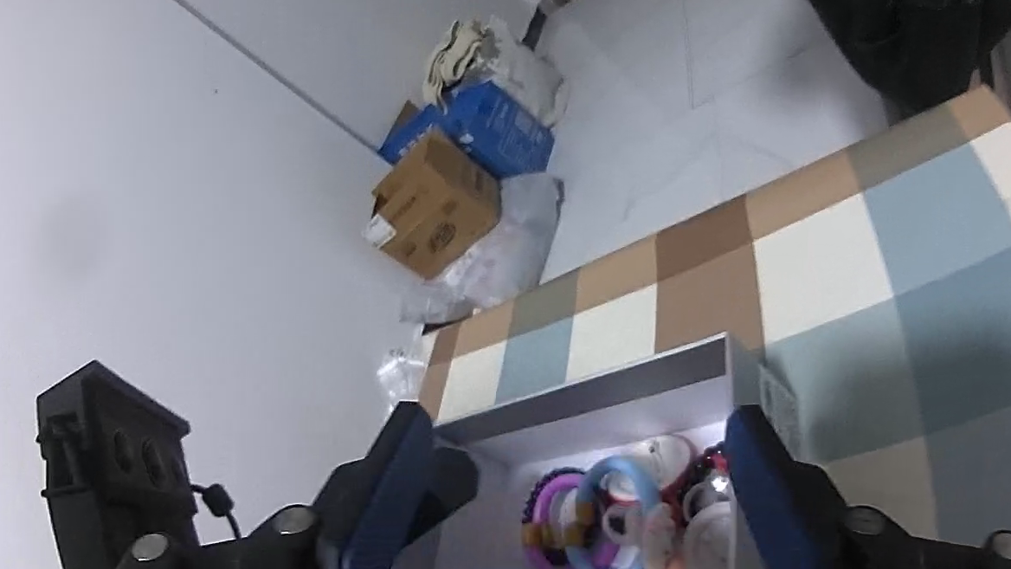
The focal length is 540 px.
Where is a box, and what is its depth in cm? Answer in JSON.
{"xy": [437, 200], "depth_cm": 115.4}
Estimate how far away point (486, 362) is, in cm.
38.4
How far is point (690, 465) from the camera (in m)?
0.215
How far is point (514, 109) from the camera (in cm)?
144.7
